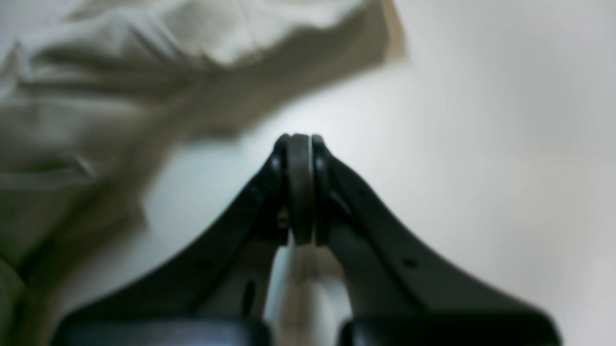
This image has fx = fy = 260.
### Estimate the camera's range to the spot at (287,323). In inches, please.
About 5.0 inches.

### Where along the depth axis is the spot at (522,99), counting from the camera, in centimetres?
The spot at (522,99) sits about 14.6 centimetres away.

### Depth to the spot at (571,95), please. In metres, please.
0.143 metres.

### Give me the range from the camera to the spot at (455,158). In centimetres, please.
Roughly 13.9 centimetres from the viewpoint.

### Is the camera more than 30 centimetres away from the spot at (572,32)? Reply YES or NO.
NO.

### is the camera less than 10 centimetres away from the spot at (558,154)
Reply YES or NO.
NO.

